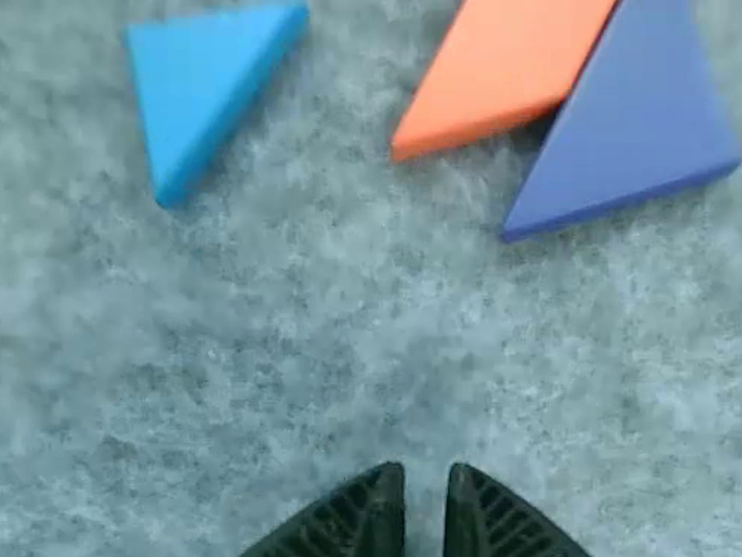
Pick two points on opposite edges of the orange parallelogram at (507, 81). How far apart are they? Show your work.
Actual span ≈ 2.4 cm
Opposite edges: (440, 46), (555, 106)
Span in pixels = √((555 - 440)² + (106 - 46)²) = 130 px
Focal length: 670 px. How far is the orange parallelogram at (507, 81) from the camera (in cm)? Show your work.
Depth = focal length × actual span / span in pixels = 670 × 2.4 / 130 = 12.4 cm
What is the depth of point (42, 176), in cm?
13.3
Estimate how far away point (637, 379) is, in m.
0.127
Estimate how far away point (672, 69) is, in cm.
12.1
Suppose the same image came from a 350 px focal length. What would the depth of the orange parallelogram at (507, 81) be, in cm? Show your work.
Depth = focal length × actual span / span in pixels = 350 × 2.4 / 130 = 6.5 cm
